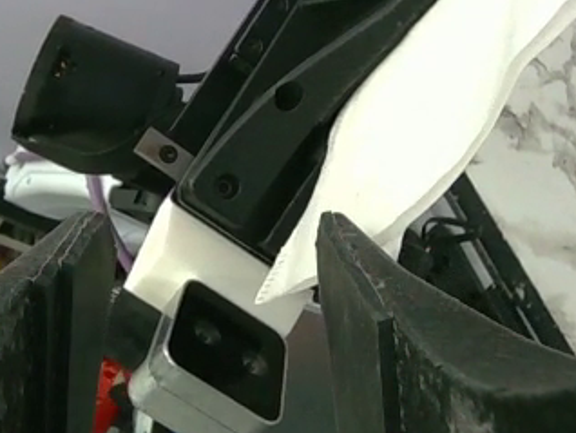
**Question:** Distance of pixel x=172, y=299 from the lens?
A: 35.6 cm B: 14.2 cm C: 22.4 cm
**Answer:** C

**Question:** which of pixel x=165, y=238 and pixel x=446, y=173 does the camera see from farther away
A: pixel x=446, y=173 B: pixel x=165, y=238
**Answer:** B

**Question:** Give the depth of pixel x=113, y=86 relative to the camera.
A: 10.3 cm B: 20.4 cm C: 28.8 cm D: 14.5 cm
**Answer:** C

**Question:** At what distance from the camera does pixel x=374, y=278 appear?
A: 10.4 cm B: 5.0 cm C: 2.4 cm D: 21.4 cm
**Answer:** A

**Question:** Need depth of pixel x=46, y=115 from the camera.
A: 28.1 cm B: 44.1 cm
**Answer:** A

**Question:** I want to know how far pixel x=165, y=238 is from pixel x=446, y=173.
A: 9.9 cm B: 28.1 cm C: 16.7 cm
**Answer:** A

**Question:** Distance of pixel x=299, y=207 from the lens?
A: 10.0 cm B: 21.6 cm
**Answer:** B

